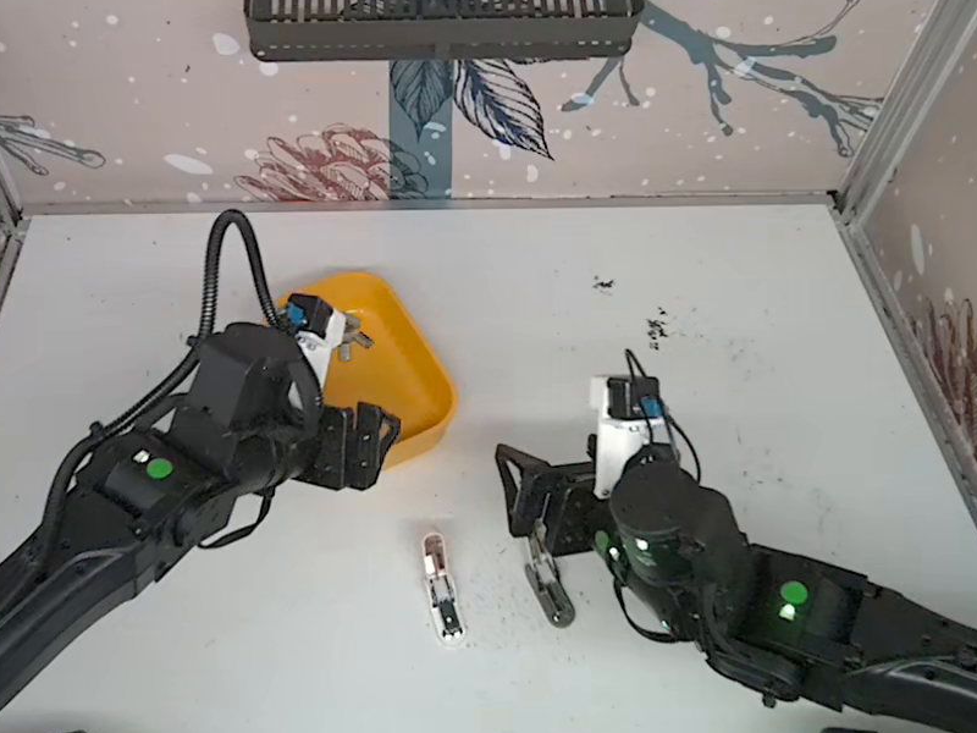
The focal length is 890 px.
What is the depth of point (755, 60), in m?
1.112
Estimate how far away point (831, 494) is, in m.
0.949
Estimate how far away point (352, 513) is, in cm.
95.7
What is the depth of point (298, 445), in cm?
67.1
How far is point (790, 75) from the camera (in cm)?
112.8
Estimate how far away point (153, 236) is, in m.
1.204
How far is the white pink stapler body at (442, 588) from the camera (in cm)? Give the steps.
Opposite edges: (426, 536), (457, 641)
True size ≈ 10.3 cm
Apparent size = √((457 - 426)² + (641 - 536)²) = 109 px
Depth = focal length · true size / apparent size = 890 · 10.3 / 109 = 84.1 cm
